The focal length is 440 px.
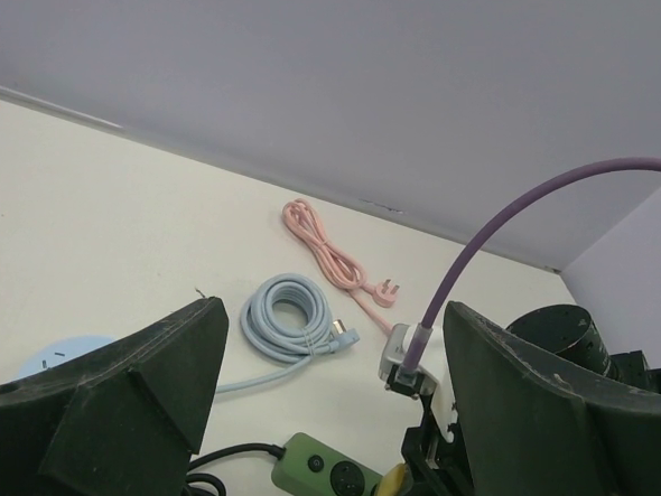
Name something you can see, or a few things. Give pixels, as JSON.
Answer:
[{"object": "blue cable coil", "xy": [291, 311]}, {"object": "pink cable", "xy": [331, 249]}]

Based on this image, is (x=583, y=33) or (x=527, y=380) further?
(x=583, y=33)

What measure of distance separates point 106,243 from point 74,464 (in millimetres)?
507

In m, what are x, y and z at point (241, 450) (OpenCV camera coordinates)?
(-0.084, 0.192, 0.412)

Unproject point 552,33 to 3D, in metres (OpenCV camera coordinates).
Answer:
(0.328, -0.317, 0.635)

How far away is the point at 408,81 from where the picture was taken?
0.677m

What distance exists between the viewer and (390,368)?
29.9cm

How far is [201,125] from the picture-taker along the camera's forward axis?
0.707 m

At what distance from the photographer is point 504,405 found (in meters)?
0.087

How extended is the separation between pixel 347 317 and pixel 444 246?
0.328m

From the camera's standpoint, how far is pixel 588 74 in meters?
0.685

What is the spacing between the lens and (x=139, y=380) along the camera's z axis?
8.9 centimetres

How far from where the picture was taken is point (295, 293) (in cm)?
54.3

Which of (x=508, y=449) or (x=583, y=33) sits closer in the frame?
(x=508, y=449)

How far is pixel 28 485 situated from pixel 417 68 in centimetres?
69.5

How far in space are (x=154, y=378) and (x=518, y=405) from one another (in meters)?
0.075

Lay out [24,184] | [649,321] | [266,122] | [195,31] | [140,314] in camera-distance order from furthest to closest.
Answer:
[649,321]
[266,122]
[195,31]
[24,184]
[140,314]

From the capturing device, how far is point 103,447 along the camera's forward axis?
76 mm
